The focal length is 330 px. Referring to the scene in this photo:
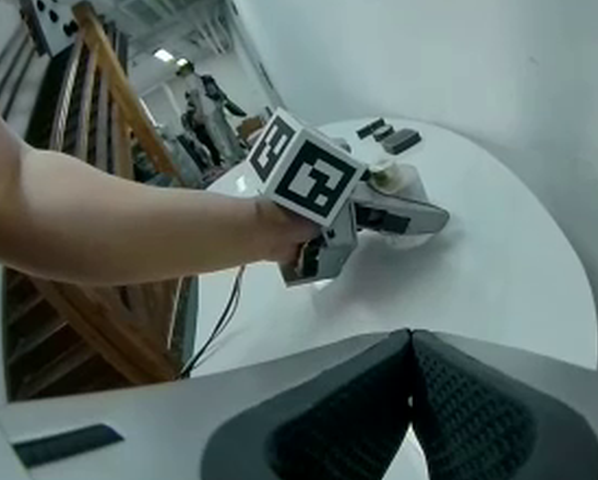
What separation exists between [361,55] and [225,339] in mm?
719

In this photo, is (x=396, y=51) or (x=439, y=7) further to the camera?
(x=396, y=51)

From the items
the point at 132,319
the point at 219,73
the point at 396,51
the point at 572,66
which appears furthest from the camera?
the point at 219,73

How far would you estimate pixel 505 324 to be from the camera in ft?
0.75

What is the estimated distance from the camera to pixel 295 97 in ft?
7.31

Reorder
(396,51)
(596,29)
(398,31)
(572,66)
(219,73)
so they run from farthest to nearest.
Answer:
(219,73) → (396,51) → (398,31) → (572,66) → (596,29)

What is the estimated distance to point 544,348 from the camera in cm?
19.4

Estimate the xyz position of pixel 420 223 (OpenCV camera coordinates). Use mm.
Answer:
(124, -15, 328)

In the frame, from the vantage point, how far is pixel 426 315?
28.6cm

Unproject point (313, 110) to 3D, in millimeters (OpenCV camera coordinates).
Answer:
(56, -757, 1878)

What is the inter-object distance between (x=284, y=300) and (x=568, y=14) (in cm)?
45.5

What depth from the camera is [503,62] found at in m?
0.32

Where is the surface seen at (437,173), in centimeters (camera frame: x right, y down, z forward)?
(20.5, -9.8, 45.9)

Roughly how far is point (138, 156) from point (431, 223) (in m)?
3.23

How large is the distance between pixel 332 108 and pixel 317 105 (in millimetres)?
336

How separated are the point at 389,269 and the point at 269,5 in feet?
5.52

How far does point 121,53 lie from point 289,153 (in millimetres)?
4131

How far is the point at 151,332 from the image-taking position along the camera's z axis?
1.68 m

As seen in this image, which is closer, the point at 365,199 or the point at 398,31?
the point at 365,199

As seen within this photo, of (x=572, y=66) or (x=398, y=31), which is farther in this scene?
(x=398, y=31)

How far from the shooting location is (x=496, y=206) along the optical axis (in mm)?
332

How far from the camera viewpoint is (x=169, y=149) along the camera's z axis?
11.004 ft

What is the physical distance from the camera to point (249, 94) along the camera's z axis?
434.8 cm
